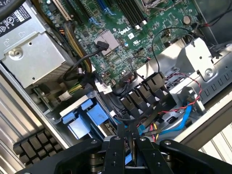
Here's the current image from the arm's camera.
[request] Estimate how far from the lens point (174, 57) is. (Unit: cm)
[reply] 38.0cm, roughly.
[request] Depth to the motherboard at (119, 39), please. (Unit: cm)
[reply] Estimated at 34.0cm.
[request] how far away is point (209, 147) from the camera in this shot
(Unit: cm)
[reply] 43.4cm.
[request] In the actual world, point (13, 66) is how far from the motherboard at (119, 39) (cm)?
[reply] They're about 23.3cm apart.
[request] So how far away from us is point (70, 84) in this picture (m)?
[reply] 0.332m or so.
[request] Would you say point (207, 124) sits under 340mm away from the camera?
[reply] yes
